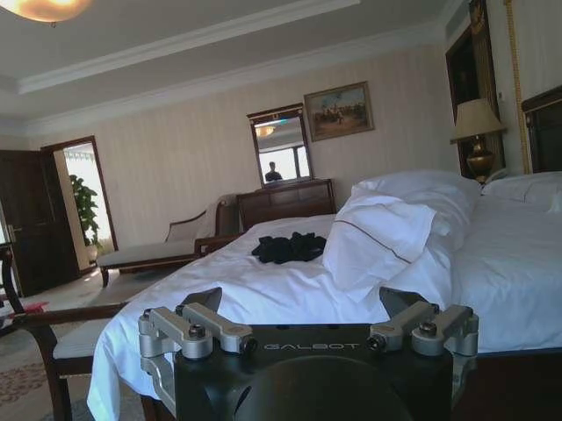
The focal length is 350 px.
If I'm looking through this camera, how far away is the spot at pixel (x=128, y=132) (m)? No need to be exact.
4.88 m.
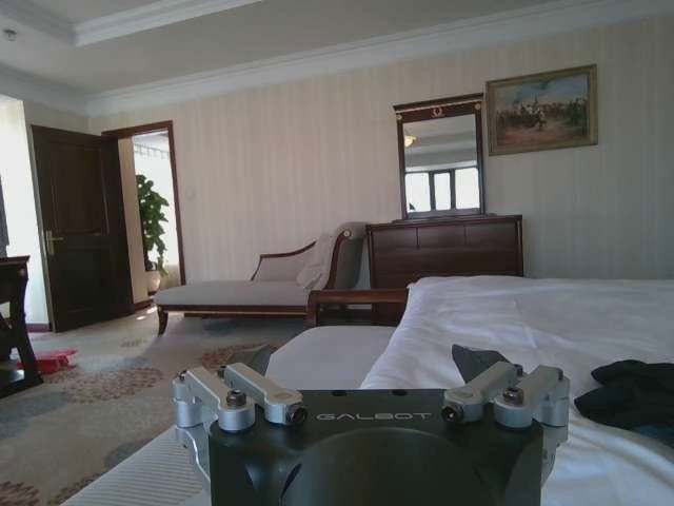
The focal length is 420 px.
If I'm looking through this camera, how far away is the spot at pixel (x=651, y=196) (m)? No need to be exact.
3.14 m.
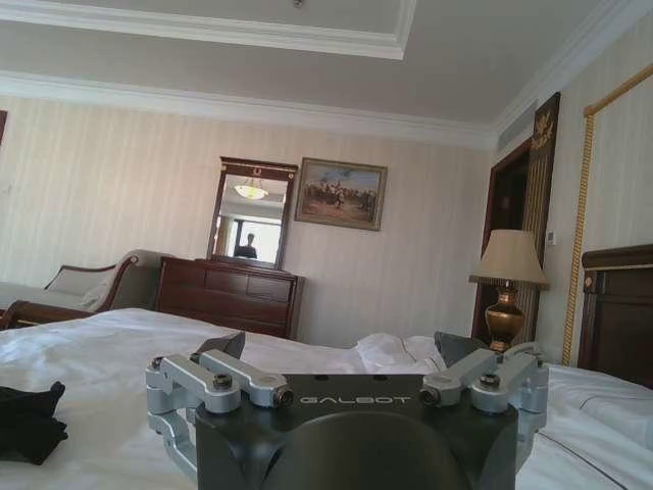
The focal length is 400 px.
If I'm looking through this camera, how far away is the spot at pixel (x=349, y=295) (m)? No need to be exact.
3.66 m.
